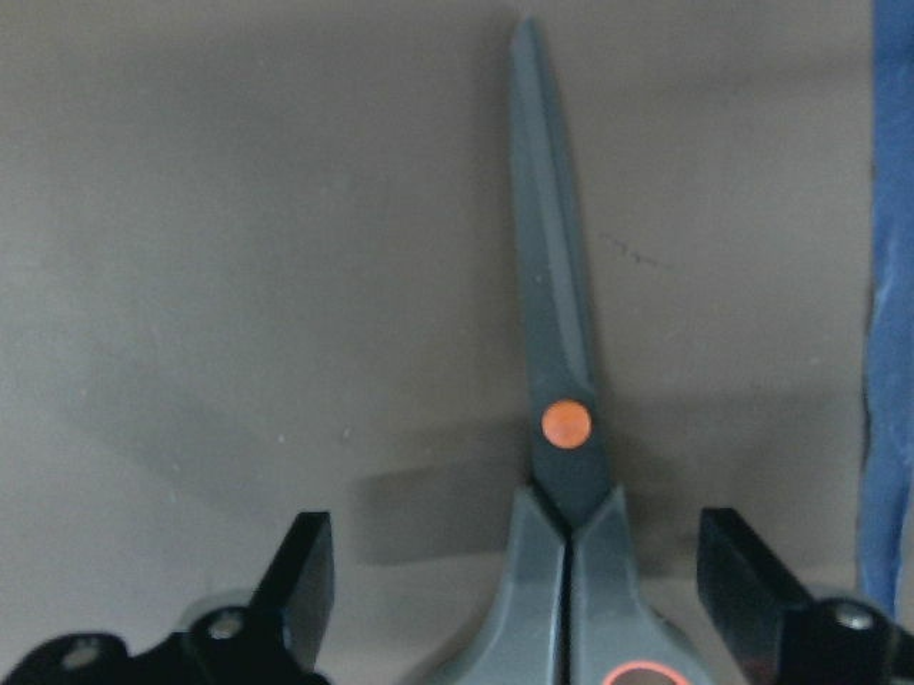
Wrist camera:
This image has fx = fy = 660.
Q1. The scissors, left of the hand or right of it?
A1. right

